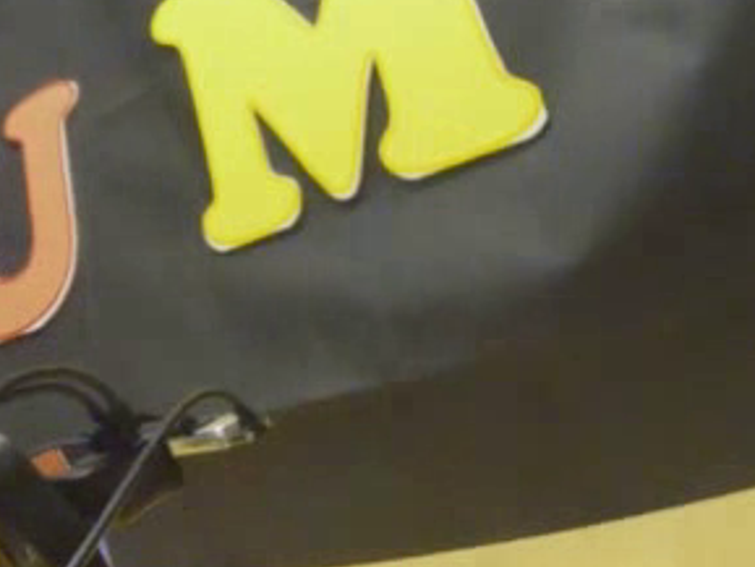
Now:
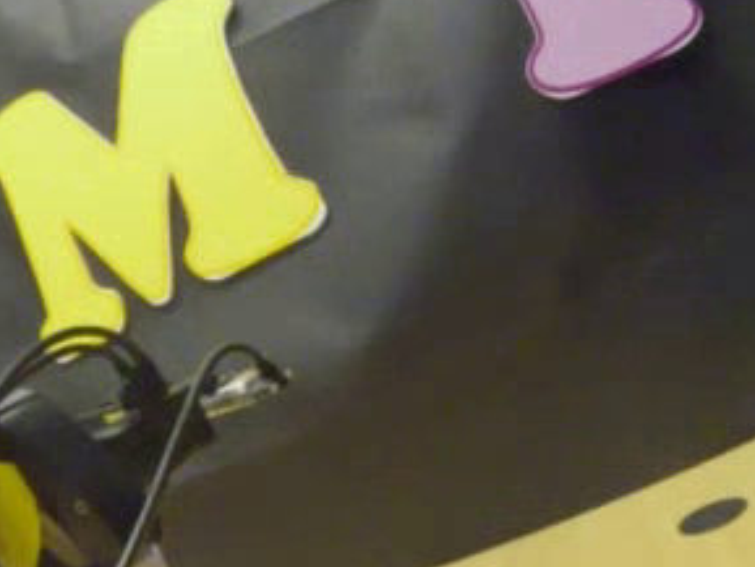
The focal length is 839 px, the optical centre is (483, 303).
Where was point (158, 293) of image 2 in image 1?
[343, 187]
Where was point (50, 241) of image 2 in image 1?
[229, 120]
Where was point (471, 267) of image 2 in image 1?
[700, 199]
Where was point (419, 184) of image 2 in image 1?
[654, 98]
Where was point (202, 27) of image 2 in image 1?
out of view
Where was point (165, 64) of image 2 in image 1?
out of view
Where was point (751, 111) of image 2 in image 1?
out of view
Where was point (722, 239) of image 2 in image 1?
out of view
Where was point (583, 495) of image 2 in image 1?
out of view
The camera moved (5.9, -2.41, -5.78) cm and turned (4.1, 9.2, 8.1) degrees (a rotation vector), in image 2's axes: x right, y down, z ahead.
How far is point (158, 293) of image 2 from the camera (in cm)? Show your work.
In image 1: (343, 187)
Lens distortion: too large to triangulate
Depth ≈ 73.3 cm
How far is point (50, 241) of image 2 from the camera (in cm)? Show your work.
In image 1: (229, 120)
Lens distortion: too large to triangulate
Depth ≈ 76.2 cm
